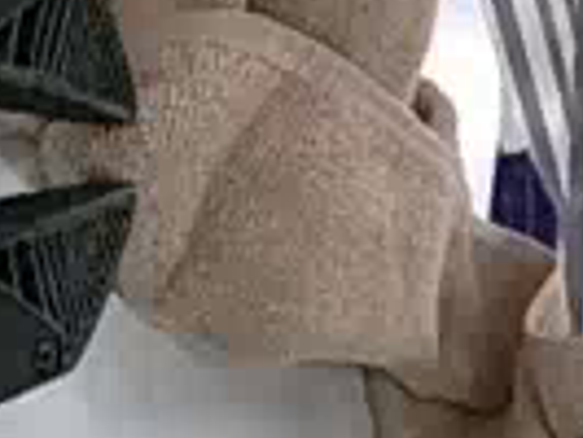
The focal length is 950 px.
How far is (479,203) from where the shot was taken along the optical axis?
24.31 inches

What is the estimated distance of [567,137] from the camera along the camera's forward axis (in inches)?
242.85

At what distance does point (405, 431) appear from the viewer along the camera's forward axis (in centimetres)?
43.2

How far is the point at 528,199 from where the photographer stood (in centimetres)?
220.1
